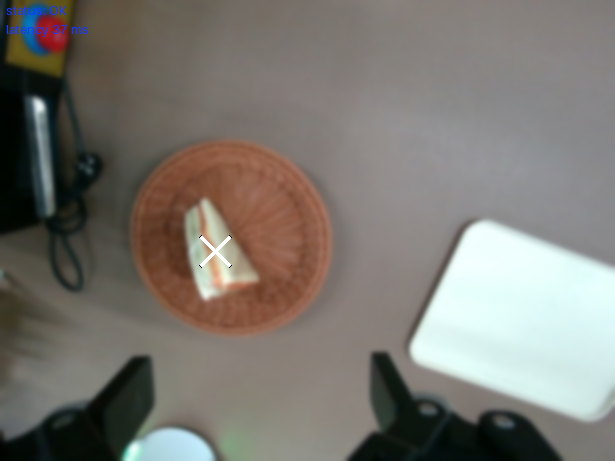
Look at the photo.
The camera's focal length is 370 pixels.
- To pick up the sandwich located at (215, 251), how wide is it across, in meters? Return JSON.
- {"answer_m": 0.075}
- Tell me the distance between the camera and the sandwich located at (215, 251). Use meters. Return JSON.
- {"answer_m": 0.503}
